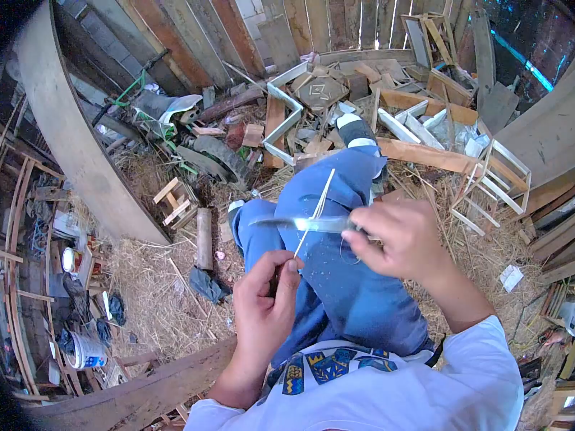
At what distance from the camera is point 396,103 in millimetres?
976

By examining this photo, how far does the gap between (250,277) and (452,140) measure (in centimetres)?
119.8

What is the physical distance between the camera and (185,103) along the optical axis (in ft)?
2.094

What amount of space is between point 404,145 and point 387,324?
773 millimetres

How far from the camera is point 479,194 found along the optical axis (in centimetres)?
75.2

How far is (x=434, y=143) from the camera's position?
806 mm

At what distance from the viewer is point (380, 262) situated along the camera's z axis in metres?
0.230

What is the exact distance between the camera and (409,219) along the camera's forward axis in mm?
203

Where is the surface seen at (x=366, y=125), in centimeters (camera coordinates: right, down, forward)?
(28.1, -32.6, 71.2)

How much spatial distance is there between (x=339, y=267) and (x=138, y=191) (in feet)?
4.201

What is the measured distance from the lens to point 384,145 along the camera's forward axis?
859 millimetres

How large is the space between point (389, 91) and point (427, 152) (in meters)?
0.426

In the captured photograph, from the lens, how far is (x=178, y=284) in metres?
1.064

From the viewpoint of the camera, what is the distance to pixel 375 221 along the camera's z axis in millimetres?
212

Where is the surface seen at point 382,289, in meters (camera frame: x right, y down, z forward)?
(0.148, 0.117, 0.312)

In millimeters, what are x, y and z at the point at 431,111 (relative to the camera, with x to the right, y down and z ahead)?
(779, -583, 923)

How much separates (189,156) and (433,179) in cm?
120.1
